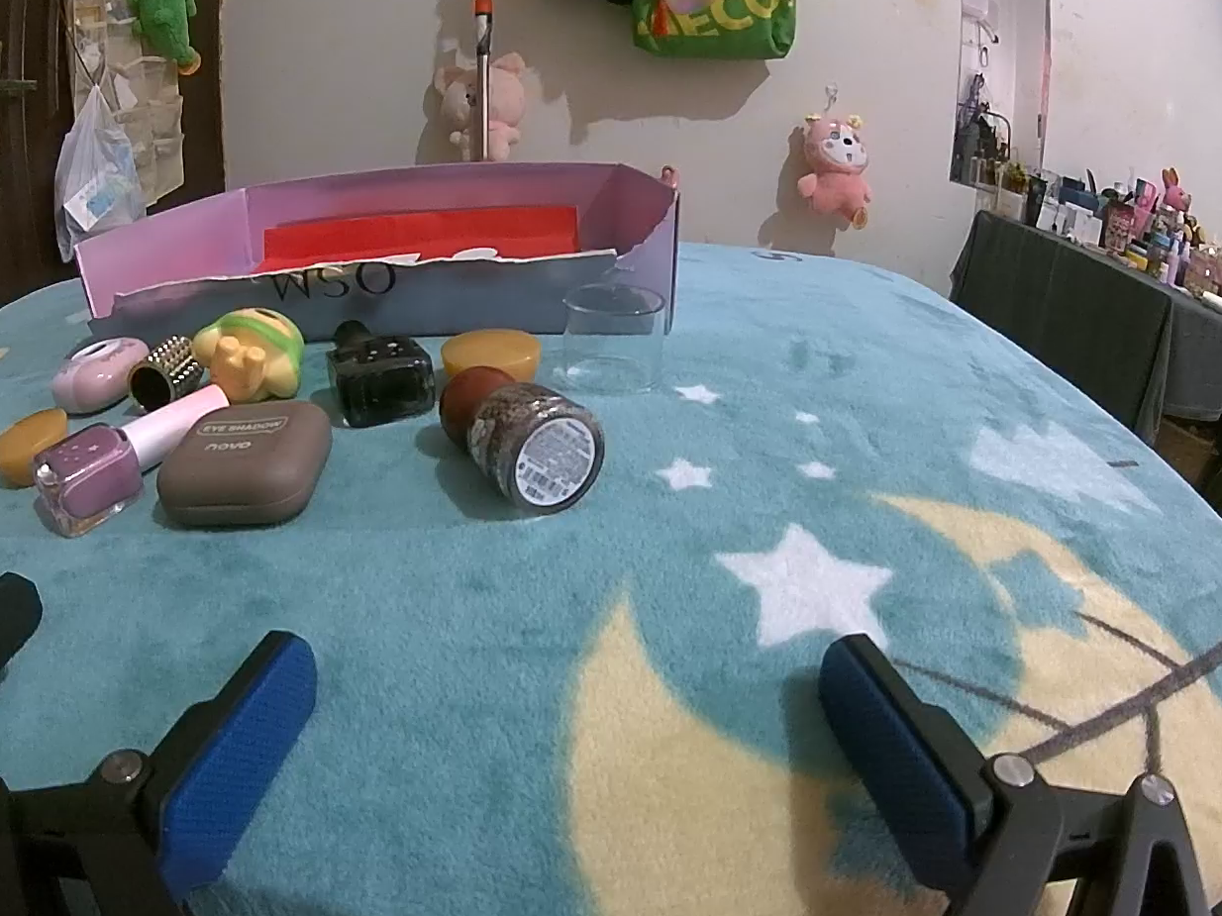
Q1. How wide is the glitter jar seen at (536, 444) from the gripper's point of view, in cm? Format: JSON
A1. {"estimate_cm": 3.6}

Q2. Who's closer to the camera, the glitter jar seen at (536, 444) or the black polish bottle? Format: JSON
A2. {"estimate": "glitter jar"}

